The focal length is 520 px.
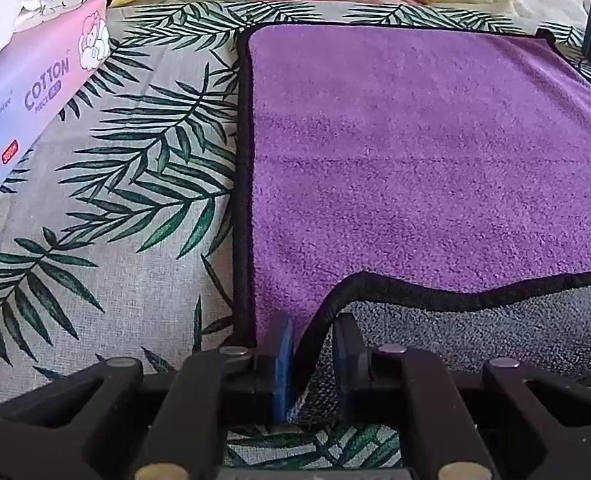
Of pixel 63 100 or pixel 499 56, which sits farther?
pixel 499 56

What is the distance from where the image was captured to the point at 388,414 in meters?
0.096

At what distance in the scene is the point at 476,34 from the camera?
395 millimetres

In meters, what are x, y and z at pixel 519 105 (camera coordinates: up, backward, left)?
(0.089, -0.314, -0.150)

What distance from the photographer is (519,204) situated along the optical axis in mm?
243

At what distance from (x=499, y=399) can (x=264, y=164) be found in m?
0.192

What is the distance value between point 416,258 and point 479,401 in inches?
5.20

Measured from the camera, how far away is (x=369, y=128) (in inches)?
11.15

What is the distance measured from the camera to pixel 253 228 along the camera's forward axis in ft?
0.731

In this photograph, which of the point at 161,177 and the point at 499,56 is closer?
the point at 161,177

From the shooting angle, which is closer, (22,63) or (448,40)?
(22,63)

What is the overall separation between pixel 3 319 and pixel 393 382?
163mm

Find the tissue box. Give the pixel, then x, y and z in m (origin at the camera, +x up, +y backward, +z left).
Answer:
[2, 95], at (0.070, -0.222, 0.149)

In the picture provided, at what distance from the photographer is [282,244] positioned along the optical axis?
0.218 metres

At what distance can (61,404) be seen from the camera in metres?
0.080

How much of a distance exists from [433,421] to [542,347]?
0.121 m

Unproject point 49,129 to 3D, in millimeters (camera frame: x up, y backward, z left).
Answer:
(64, -279, 149)

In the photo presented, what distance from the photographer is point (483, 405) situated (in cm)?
8.6
